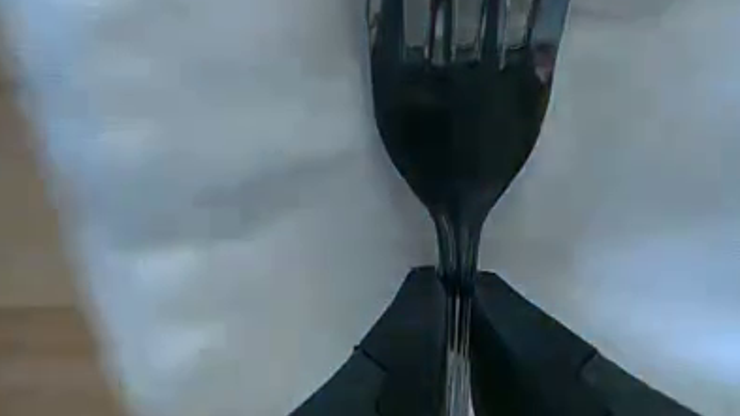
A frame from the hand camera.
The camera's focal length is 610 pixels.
distance camera the fork
(Unit: meters) -> 0.091
what is distance between the napkin seen at x=181, y=170 and pixel x=486, y=149
(Unit: meters) -> 0.056
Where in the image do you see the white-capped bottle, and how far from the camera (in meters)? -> not visible
How far apart, point to point, are pixel x=34, y=413 and pixel x=514, y=400 in meters? -> 0.119
Report the depth value at pixel x=394, y=145. (Unit: meters) -> 0.098
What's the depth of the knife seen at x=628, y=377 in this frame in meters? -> knife not found
